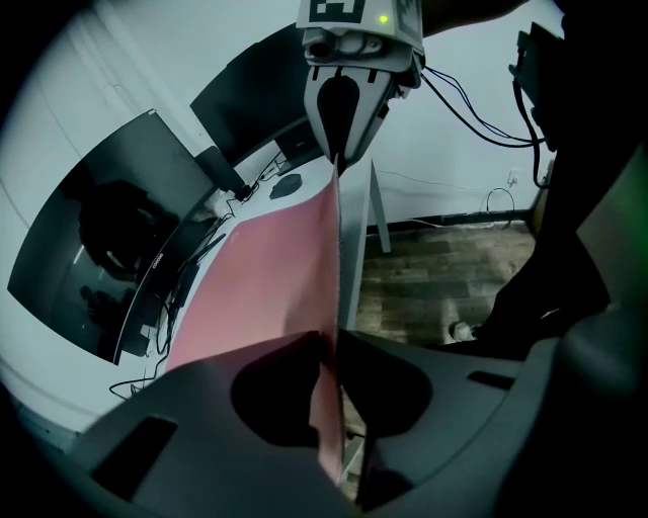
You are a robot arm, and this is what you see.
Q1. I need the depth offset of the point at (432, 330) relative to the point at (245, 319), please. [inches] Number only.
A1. 19.3

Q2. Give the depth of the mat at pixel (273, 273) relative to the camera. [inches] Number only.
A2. 7.6

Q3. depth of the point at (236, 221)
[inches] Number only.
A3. 17.0

